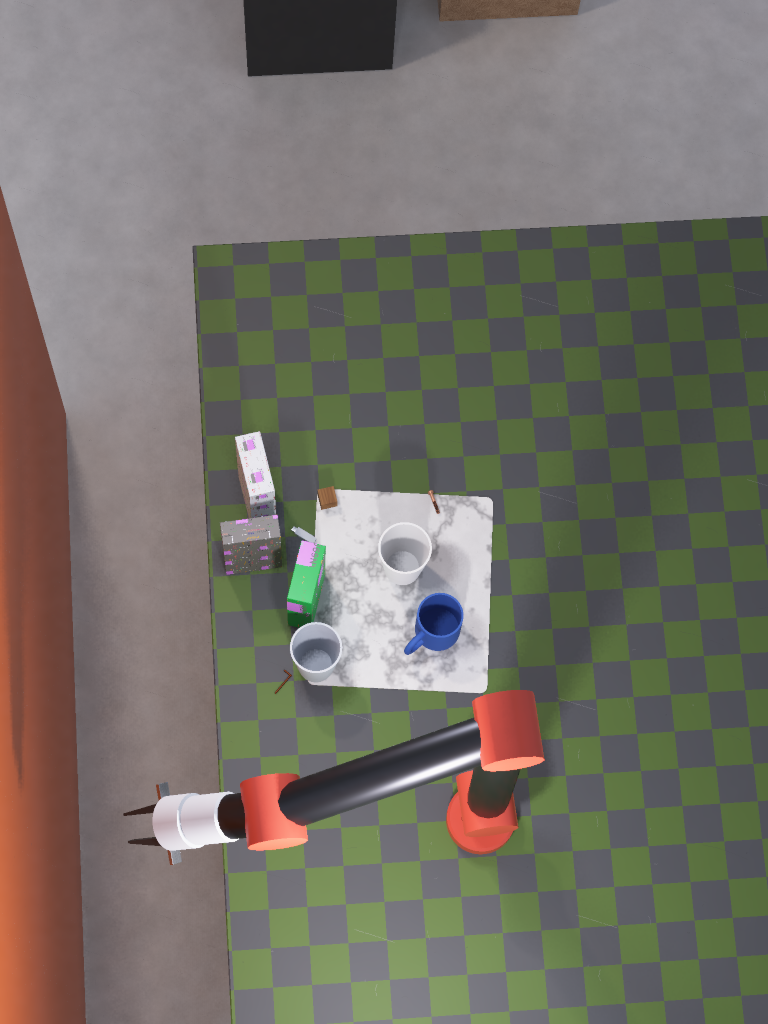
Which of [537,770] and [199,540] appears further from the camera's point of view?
[199,540]

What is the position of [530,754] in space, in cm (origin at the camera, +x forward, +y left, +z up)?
(297.8, -17.8, -29.5)

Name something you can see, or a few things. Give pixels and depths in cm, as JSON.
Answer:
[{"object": "cube", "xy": [327, 497], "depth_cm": 375.1}]

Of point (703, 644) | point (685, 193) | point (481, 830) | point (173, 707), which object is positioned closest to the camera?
point (481, 830)

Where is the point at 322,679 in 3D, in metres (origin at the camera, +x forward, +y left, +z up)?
(3.670, 0.092, -0.251)

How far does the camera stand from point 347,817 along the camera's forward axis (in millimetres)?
3635

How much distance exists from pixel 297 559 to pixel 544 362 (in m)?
0.558

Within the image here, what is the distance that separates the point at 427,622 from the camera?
12.205 ft

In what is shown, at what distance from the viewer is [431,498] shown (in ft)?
12.388

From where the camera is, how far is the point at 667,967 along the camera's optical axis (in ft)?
11.758

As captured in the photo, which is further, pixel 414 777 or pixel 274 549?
pixel 274 549

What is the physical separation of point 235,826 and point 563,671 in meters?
0.741

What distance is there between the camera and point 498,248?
3911 millimetres

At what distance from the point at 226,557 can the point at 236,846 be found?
0.428 m

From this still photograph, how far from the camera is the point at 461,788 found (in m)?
3.482

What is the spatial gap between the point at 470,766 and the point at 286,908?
67.4 cm

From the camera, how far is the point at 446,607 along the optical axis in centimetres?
371.3

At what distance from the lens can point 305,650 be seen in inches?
145.34
